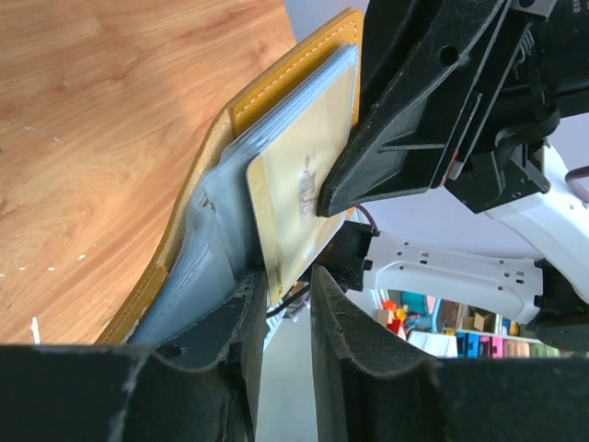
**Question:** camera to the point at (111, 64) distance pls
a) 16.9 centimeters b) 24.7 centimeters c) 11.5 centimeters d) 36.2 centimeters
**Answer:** d

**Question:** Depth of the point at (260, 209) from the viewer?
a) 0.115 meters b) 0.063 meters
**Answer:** a

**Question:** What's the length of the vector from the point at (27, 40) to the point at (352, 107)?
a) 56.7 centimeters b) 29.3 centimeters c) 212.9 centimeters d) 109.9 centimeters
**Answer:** b

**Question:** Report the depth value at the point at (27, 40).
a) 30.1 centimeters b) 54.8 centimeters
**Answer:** a

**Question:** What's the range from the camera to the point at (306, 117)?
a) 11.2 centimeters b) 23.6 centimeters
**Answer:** a

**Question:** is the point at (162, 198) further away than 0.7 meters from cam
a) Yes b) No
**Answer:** b

